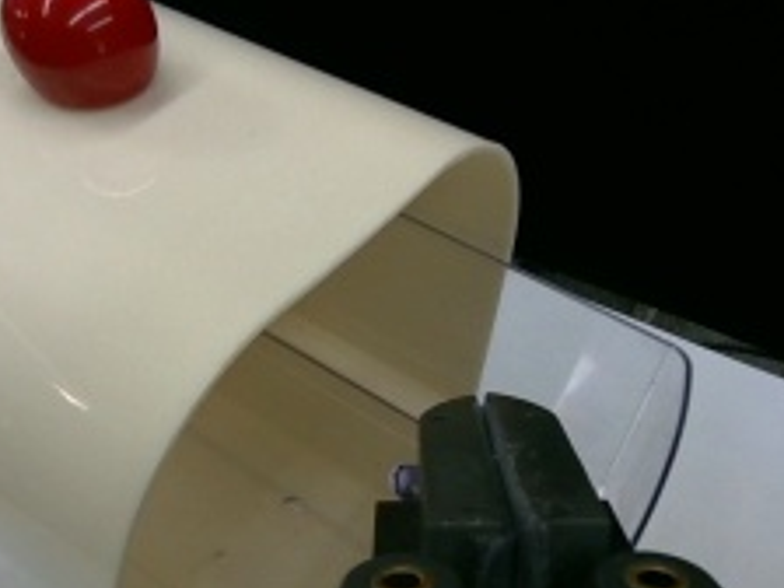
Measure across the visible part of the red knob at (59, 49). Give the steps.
True size ≈ 2.3 cm
Opposite edges: (8, 49), (155, 49)
Size in the image = 155 - 8 = 147 px
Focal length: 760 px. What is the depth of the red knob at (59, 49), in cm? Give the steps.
Distance from the camera = focal length × true size / size in the image = 760 × 2.3 / 147 = 11.9 cm
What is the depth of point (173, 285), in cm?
11.3
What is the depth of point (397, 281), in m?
0.22
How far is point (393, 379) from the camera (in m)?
0.24
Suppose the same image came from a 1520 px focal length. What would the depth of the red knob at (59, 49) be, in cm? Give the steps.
Distance from the camera = focal length × true size / size in the image = 1520 × 2.3 / 147 = 23.8 cm
